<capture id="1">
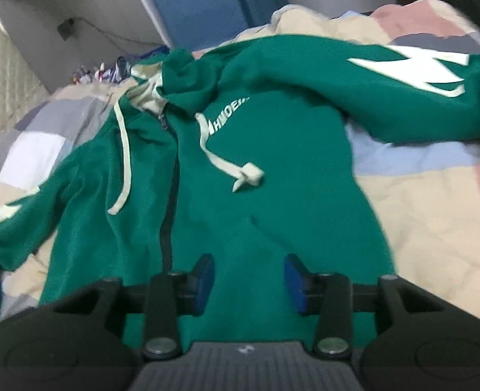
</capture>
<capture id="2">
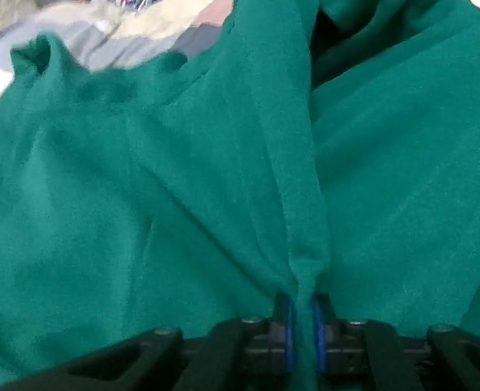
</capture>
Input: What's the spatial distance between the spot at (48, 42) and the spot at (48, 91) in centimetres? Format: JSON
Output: {"answer_cm": 9.8}
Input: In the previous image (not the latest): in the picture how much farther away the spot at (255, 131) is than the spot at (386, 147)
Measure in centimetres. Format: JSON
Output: {"answer_cm": 9.9}
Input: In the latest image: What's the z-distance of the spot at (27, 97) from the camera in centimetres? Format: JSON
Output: {"answer_cm": 36.2}
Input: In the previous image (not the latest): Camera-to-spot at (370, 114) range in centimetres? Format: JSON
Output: {"answer_cm": 31.7}
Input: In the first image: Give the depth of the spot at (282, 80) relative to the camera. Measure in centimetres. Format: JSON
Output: {"answer_cm": 40.8}
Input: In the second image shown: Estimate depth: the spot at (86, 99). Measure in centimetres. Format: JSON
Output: {"answer_cm": 33.3}
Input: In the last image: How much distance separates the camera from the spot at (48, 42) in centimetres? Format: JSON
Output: {"answer_cm": 39.9}
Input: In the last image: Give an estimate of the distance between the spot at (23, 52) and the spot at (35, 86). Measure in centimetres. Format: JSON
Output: {"answer_cm": 8.3}
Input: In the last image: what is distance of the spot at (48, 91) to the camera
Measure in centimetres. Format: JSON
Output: {"answer_cm": 34.9}
